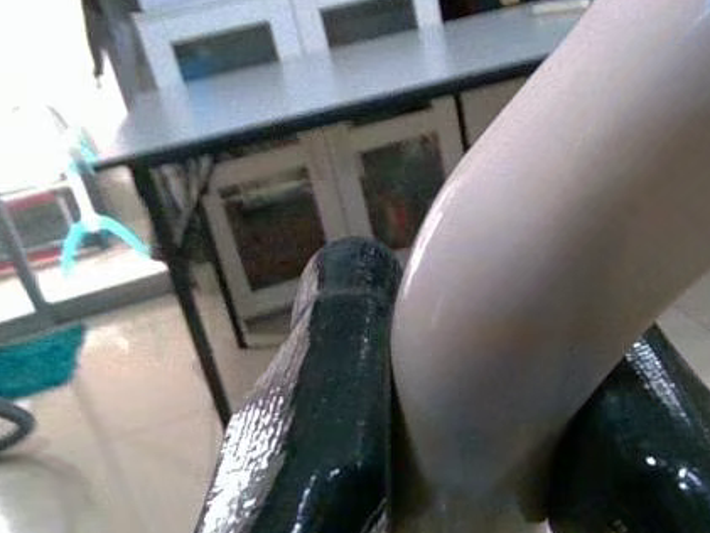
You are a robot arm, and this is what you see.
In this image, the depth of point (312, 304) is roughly 3.0 in.
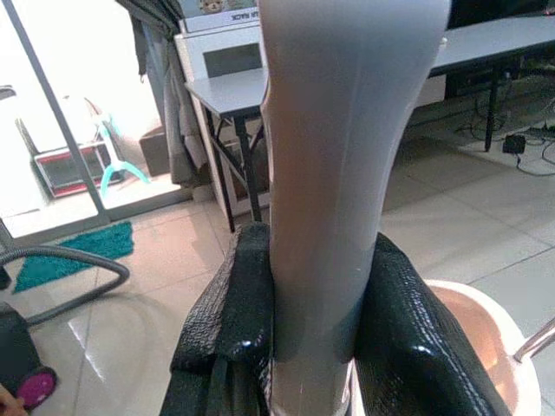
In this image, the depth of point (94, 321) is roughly 43.2 in.
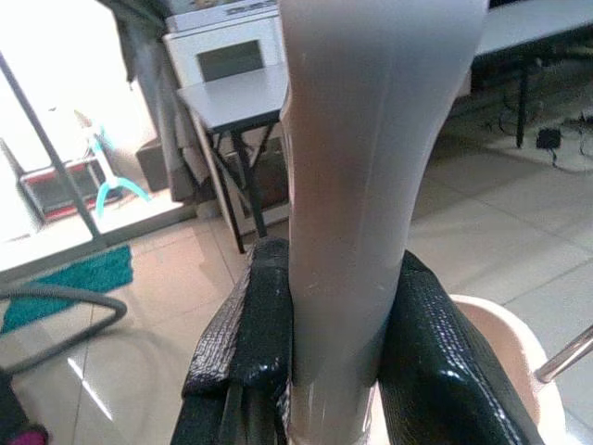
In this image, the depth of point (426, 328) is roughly 2.4 in.
